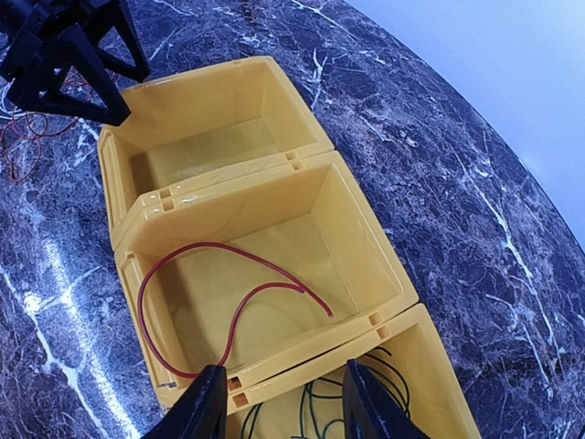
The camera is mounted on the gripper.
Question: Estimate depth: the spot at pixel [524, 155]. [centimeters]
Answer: About 39.0 centimeters from the camera.

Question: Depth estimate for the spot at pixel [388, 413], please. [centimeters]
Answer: 6.3 centimeters or so.

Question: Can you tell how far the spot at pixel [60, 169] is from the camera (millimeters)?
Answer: Looks like 272 millimeters.

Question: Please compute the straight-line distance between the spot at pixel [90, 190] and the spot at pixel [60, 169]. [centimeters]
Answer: I get 5.3 centimeters.

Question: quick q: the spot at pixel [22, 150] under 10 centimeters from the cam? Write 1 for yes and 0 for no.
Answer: 0

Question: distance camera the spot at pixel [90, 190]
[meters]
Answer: It's 0.267 meters away.

